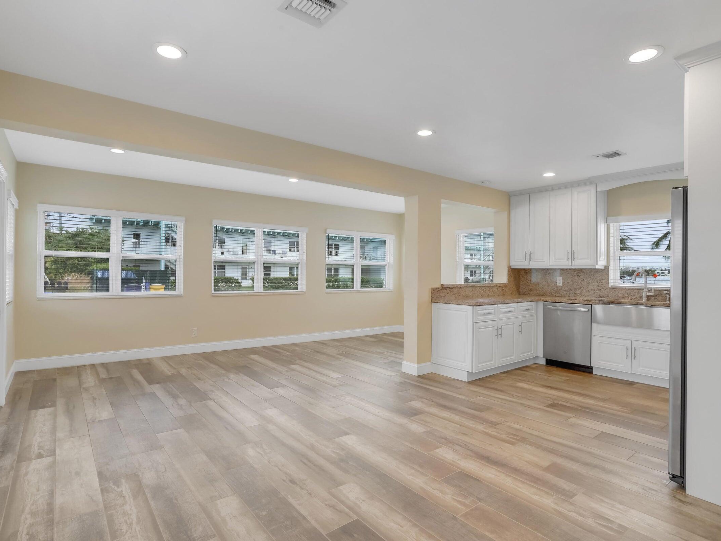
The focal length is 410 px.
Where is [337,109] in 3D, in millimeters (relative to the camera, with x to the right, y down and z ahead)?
(-183, -1278, 3254)

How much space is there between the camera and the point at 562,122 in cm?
352

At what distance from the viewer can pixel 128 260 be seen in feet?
19.3

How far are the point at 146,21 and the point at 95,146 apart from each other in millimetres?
2769

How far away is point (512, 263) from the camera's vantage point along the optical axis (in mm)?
6366

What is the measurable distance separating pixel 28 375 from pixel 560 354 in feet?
22.0

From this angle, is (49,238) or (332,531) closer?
(332,531)

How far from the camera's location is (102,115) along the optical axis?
9.88 ft

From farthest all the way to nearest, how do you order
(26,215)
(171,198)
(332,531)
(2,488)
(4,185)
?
(171,198)
(26,215)
(4,185)
(2,488)
(332,531)

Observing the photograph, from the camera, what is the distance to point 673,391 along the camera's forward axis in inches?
98.8

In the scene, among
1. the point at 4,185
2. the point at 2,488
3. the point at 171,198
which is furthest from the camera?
the point at 171,198

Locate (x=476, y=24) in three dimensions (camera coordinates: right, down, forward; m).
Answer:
(0.61, -1.29, 2.16)

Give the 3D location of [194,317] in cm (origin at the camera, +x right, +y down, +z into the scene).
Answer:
(-256, 73, 631)

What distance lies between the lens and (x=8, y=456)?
278cm

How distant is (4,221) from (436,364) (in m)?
4.83

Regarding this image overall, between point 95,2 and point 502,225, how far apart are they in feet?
18.7

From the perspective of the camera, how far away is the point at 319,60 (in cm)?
253

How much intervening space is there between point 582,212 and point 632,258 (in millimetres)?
910

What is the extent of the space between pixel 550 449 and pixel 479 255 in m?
5.36

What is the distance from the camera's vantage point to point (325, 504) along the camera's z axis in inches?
88.1

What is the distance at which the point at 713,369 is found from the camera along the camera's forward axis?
7.57ft

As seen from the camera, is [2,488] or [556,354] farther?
[556,354]

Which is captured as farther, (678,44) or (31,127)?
(31,127)
